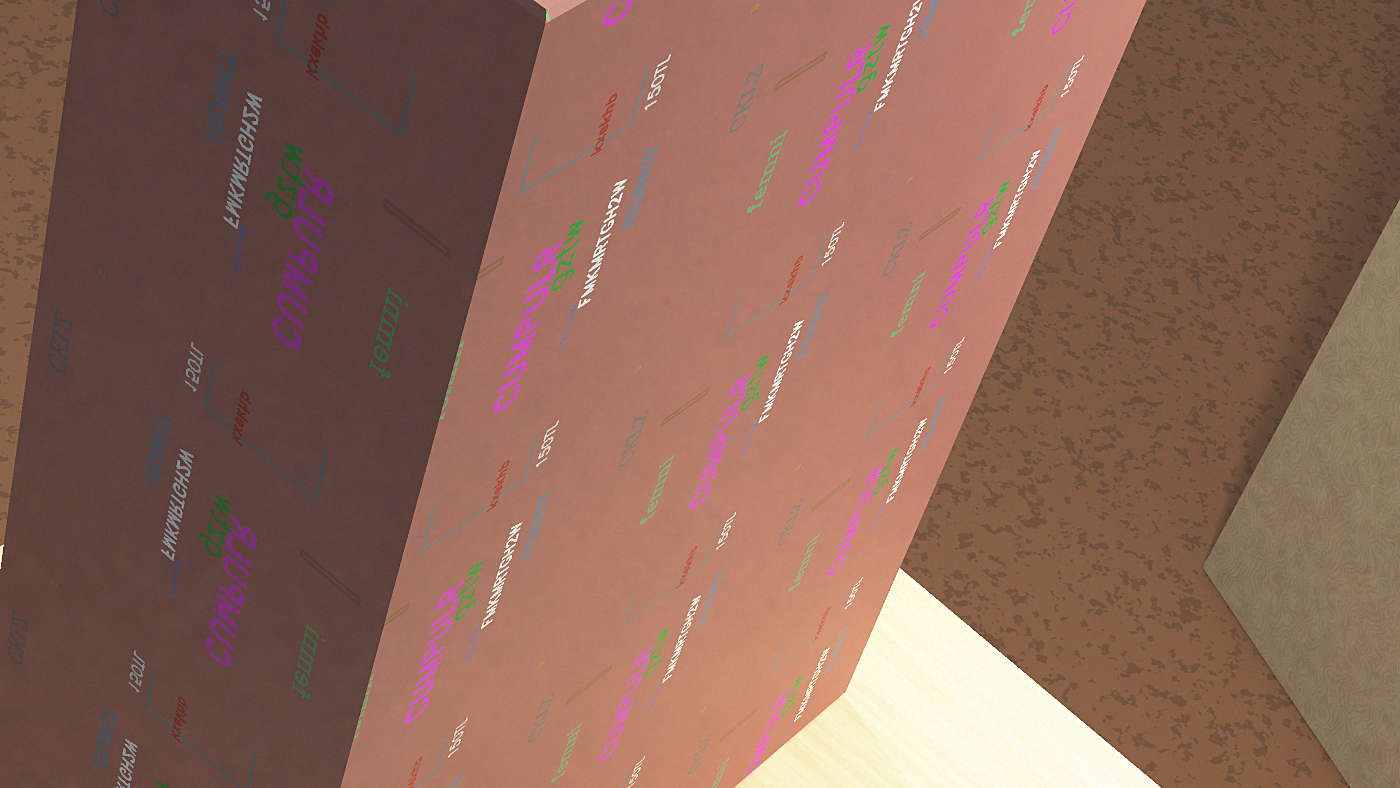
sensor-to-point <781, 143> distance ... 15.1 in
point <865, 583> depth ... 21.2 in
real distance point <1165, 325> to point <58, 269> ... 100.6 in
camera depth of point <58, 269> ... 15.2 in
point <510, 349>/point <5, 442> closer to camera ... Point <510, 349>
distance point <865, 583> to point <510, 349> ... 7.6 in
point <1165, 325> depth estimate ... 113.8 in
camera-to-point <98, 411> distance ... 15.5 in
